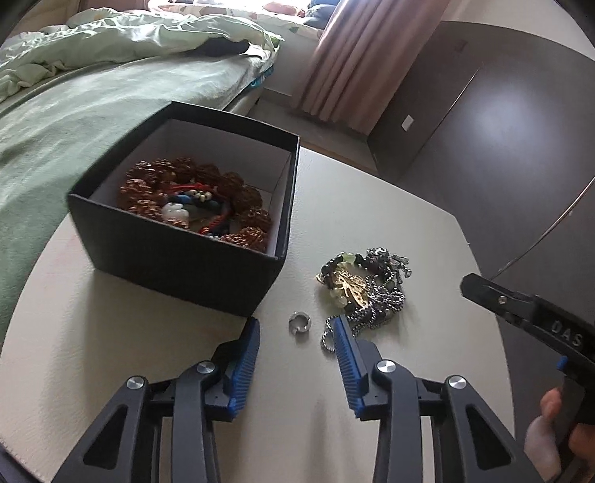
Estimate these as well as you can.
Please report the distance between the lens and point <347, 439>. [inches] Roughly is fine. -> 4 inches or so.
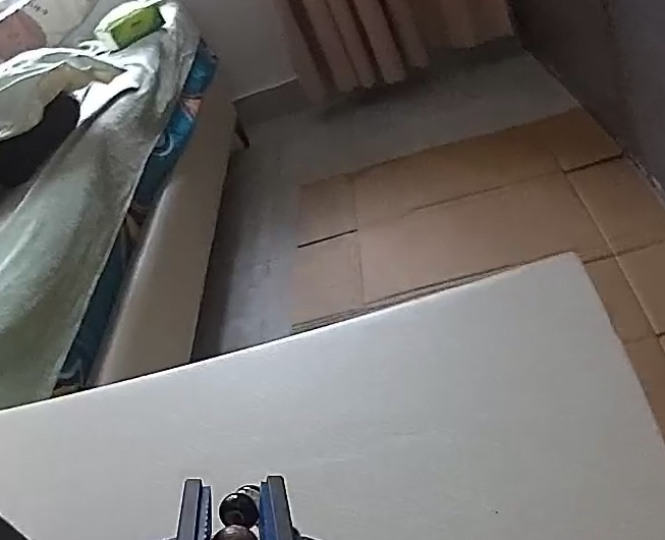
Please report the distance between the lens and point <551, 167>. [inches] Roughly is fine. -> 46 inches or so.
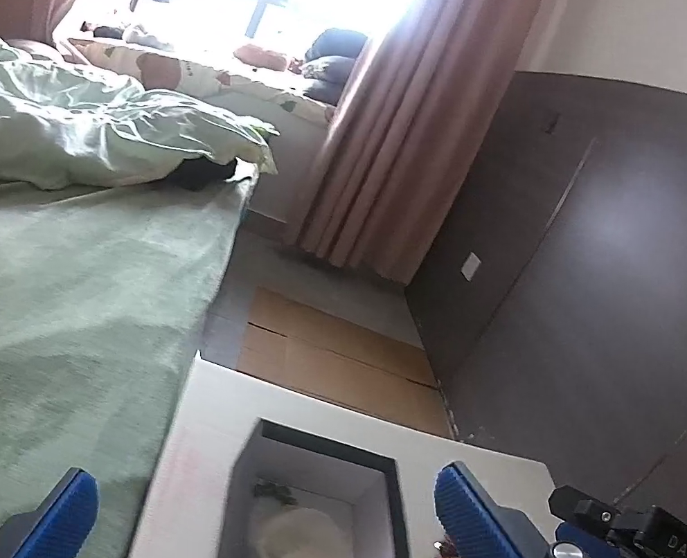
Please report the distance between the lens and point <244, 26>. [inches] Roughly is fine. -> 89 inches or so.
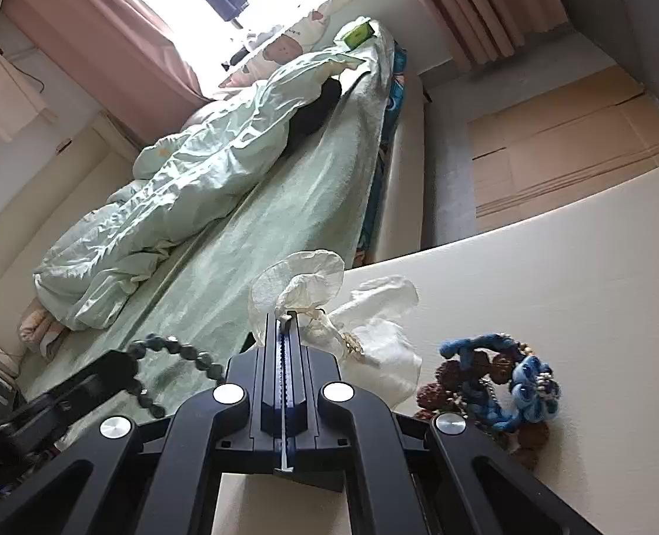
Please report the distance between the lens and point <521, 148>. [inches] Roughly is fine. -> 38 inches or so.
